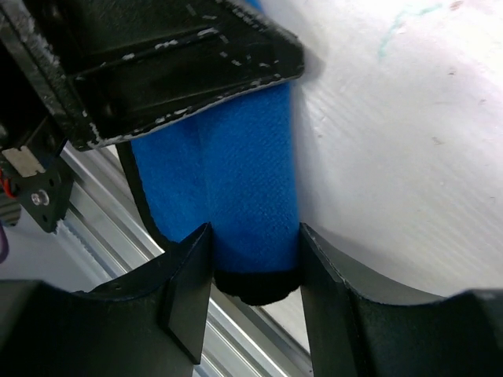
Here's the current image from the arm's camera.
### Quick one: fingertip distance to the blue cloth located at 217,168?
Around 1.4 inches to the blue cloth located at 217,168.

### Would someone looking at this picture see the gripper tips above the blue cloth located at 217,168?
No.

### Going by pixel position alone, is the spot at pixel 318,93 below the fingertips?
No.

